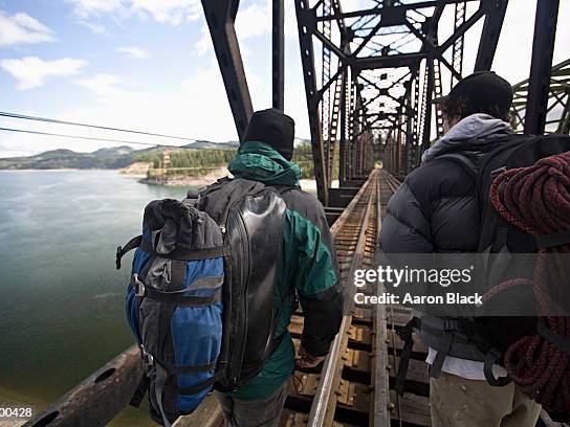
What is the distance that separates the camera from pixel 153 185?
46072 mm

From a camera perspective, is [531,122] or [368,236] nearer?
[531,122]

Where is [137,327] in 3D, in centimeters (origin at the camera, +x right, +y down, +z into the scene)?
(-54, 42, 105)

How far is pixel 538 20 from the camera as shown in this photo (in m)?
2.58

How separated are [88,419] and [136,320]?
0.90 metres

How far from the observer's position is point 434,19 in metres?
8.98

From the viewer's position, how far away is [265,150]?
138 centimetres

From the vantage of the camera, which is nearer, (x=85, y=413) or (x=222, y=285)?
(x=222, y=285)

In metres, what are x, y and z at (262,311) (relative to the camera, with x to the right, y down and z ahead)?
(-0.09, 0.39, 1.13)

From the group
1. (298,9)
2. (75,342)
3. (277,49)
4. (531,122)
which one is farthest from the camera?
(75,342)

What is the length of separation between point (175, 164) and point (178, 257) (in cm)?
4892

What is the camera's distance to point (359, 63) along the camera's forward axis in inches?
440

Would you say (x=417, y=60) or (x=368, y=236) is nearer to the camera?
(x=368, y=236)

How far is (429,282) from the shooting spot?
131cm

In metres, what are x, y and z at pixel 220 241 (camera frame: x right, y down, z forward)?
(-0.23, 0.10, 1.00)

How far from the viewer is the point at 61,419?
1349 millimetres

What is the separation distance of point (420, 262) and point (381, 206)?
9154 millimetres

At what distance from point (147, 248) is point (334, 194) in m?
10.3

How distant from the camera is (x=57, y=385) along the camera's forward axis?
810 centimetres

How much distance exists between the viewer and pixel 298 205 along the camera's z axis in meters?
1.32

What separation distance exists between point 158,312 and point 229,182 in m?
0.61

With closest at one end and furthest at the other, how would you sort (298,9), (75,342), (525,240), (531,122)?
1. (525,240)
2. (531,122)
3. (298,9)
4. (75,342)

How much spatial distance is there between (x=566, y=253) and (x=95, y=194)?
45.1 metres
